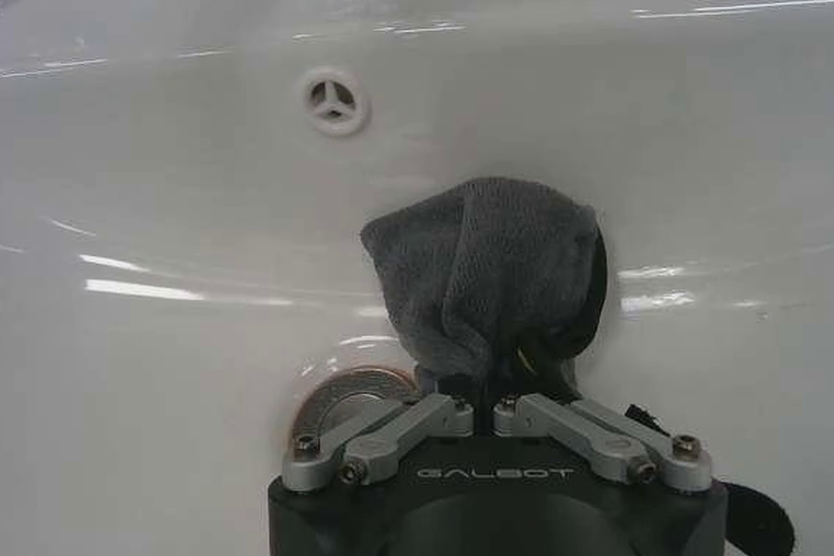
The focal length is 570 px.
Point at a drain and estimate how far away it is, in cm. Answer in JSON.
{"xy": [333, 97], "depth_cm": 21.4}
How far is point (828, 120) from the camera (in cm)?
19.7
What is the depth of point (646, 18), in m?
0.183
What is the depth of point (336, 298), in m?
0.271
